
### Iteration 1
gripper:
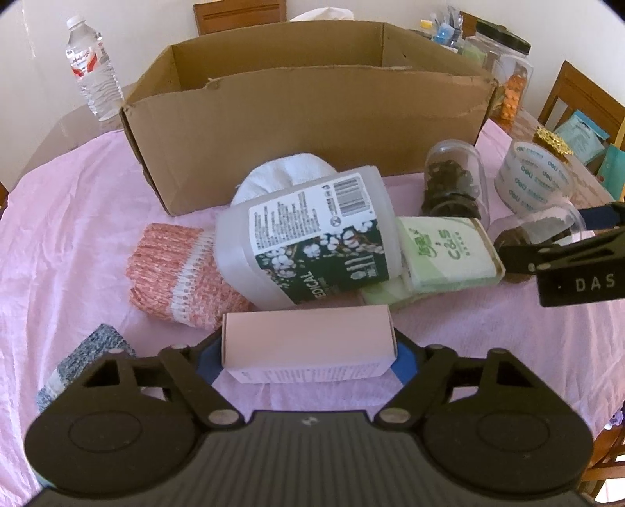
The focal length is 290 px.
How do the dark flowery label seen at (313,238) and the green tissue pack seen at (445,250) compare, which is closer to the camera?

The dark flowery label


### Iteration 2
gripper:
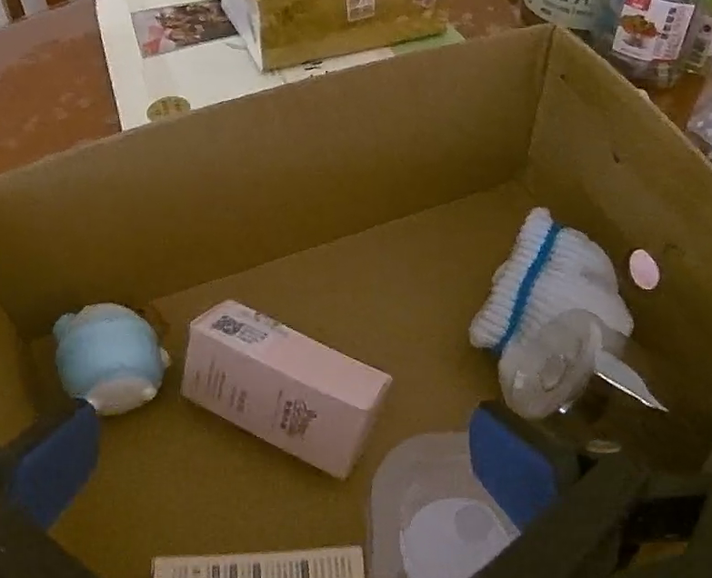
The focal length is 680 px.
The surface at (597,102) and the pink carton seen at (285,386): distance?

18.1 centimeters

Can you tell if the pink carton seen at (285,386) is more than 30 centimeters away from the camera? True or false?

False

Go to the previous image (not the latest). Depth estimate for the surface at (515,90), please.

29.1 centimeters

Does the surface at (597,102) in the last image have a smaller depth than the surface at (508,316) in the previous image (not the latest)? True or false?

False

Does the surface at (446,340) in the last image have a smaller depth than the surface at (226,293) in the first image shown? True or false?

False

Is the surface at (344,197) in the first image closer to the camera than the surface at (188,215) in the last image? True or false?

True

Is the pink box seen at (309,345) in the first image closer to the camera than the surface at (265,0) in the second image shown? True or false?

True

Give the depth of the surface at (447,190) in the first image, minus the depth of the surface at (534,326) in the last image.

-9.4 centimeters

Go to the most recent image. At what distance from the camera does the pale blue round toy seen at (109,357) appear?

24.5 centimeters

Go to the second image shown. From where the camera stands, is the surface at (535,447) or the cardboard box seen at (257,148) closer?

The surface at (535,447)

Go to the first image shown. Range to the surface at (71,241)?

19.9 centimeters

